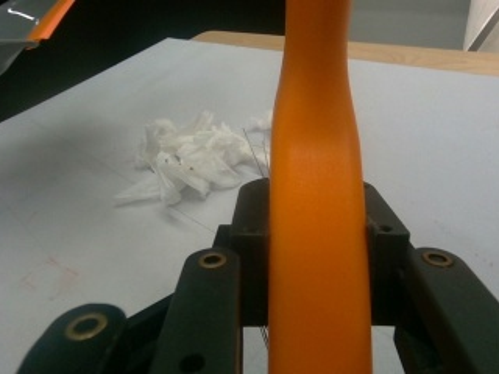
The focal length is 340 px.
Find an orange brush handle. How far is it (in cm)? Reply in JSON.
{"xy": [318, 261], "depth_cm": 7.3}
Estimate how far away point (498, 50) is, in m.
1.678
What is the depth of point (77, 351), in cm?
5.2
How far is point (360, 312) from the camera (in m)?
0.070
